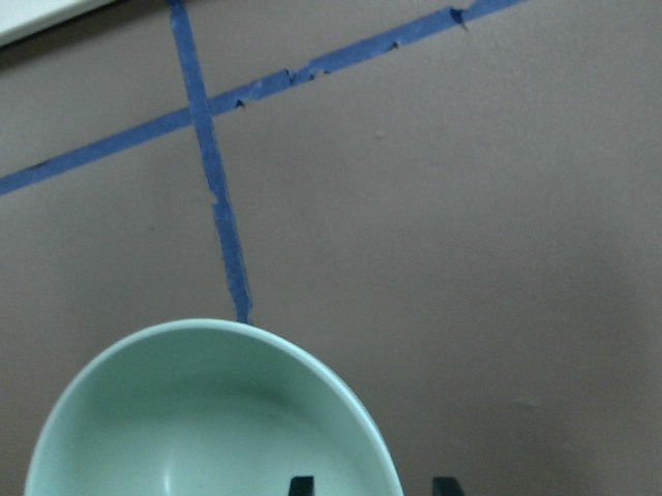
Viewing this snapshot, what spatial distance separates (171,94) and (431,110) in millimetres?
129

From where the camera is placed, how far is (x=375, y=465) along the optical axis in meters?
0.16

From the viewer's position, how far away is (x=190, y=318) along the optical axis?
223 millimetres

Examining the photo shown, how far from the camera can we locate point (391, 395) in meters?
0.20

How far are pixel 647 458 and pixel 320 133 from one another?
0.600 ft

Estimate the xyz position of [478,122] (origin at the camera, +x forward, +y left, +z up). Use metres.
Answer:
(0.203, -0.062, 0.053)

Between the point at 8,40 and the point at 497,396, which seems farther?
the point at 8,40

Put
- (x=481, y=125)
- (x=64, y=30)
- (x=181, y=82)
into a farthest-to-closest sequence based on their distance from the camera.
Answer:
(x=64, y=30) > (x=181, y=82) > (x=481, y=125)

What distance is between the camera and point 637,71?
0.626 ft

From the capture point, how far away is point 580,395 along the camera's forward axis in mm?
182

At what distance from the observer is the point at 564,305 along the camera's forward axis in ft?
0.61

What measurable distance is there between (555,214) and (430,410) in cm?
9.4

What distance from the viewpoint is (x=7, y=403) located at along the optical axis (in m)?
0.24

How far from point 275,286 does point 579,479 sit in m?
0.14

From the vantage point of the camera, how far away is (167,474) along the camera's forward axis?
20.3 cm

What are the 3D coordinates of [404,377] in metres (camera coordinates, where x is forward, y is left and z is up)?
(0.198, -0.030, -0.054)

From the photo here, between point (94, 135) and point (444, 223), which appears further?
point (94, 135)

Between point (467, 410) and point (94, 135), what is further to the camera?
point (94, 135)

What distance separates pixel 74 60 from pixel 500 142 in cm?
22.3

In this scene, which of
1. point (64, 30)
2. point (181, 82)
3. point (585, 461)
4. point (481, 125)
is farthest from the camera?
point (64, 30)

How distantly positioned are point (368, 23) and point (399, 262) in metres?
0.11

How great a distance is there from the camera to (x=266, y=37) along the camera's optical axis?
0.757ft

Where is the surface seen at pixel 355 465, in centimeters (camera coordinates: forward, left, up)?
(18.1, -0.9, -8.3)
